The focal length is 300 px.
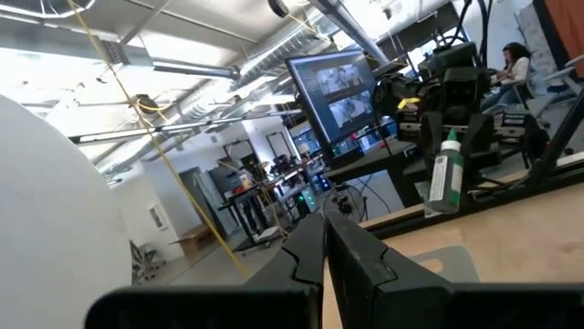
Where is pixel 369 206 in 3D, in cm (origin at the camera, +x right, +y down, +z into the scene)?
(87.9, 45.0, 347.4)

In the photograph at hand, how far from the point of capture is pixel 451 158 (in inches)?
15.09

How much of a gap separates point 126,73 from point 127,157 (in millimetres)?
2764

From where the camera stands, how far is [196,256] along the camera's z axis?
604.9 centimetres

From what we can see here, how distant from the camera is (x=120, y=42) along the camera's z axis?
3191 mm

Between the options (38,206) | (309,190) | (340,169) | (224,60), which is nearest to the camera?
(38,206)

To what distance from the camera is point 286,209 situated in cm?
525.3

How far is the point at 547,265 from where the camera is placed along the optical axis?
40.4 centimetres

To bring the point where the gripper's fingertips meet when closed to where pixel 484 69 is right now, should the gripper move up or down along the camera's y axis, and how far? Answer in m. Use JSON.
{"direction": "up", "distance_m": 0.159}

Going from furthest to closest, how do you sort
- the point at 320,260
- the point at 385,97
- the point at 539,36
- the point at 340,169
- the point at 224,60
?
the point at 224,60 > the point at 539,36 > the point at 340,169 > the point at 385,97 > the point at 320,260

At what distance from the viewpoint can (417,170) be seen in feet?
3.37

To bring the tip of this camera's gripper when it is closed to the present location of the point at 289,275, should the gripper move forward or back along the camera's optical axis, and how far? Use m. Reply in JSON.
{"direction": "back", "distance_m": 0.048}

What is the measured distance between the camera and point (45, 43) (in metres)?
2.46

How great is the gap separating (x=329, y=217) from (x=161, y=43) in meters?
4.48

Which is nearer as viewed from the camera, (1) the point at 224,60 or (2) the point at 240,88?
(1) the point at 224,60

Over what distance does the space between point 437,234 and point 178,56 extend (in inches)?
178.73

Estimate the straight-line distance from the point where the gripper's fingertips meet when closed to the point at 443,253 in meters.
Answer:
0.37

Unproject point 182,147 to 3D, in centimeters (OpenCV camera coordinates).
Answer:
(-220.2, -39.7, 584.0)

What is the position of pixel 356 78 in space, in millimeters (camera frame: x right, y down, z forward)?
(342, -493, 1628)

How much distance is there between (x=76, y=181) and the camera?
4.97 inches

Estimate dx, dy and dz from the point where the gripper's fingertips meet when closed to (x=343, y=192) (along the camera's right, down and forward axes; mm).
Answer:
(598, 285, 3546)

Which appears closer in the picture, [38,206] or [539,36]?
[38,206]

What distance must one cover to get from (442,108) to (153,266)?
276.44 inches

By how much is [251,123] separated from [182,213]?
249.2 centimetres

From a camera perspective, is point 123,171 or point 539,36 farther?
point 123,171

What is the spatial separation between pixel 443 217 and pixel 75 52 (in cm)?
323.0

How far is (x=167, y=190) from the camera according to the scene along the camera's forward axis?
638.3 cm
